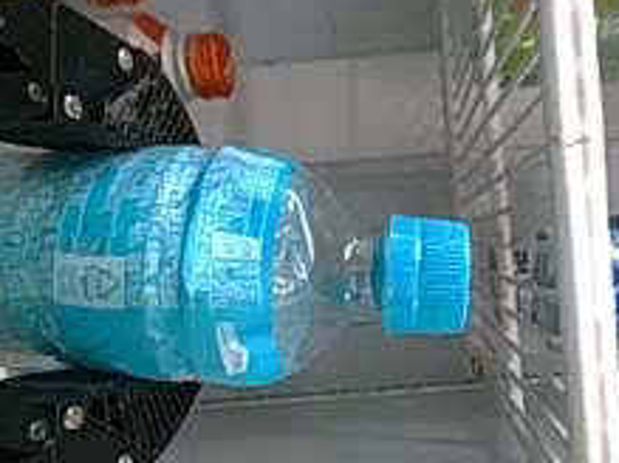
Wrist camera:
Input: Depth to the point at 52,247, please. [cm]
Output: 16.0 cm from the camera.
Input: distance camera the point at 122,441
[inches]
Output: Its depth is about 5.8 in.
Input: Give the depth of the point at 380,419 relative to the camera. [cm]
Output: Looks like 41.0 cm.
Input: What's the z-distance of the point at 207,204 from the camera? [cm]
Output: 15.6 cm or so.
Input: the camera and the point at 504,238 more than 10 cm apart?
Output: yes
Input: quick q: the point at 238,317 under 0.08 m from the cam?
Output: no
